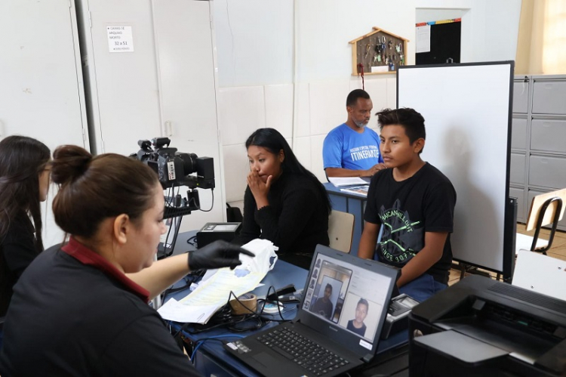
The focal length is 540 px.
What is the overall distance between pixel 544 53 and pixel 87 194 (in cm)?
517

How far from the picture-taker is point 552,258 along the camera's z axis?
1.81 meters

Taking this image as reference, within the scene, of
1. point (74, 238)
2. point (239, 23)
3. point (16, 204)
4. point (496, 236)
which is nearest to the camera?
point (74, 238)

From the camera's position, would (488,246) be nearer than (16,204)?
No

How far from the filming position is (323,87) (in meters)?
4.82

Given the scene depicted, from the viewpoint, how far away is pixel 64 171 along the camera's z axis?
3.80ft

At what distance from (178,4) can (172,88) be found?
0.55 meters

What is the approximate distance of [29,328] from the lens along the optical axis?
3.50 ft

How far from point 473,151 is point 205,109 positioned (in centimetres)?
195

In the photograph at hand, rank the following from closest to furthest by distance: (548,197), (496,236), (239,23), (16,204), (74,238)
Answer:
(74,238), (16,204), (496,236), (548,197), (239,23)

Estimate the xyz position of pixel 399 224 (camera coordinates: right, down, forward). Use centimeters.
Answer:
(51, 16, 234)

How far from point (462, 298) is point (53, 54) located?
288 cm

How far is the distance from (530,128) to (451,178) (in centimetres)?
280

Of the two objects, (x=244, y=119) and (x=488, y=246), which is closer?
(x=488, y=246)

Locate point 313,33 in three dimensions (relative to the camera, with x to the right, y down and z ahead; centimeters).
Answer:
(27, -136, 472)

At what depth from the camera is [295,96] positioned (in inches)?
184

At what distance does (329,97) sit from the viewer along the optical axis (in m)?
4.86

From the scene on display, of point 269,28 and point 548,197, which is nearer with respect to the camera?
point 548,197

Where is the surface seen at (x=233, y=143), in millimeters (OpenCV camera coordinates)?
(-401, -368, 4355)

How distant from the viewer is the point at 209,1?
12.1ft

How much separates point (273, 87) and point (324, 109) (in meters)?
0.58

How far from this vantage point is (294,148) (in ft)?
15.6

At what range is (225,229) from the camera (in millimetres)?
2549
